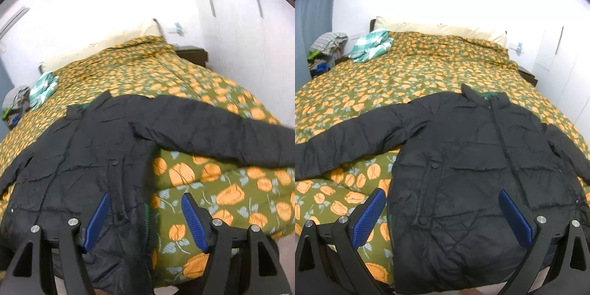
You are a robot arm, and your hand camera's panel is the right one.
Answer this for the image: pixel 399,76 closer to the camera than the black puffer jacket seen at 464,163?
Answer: no
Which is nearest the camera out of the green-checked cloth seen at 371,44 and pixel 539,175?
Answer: Pixel 539,175 is in front.
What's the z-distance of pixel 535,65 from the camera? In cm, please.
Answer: About 140.0 cm from the camera.
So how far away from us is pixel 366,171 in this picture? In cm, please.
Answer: 25.2 cm from the camera.
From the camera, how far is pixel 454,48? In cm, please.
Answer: The camera is 103.8 cm from pixel 454,48.
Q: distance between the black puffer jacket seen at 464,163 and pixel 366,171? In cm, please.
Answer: roughly 20.3 cm
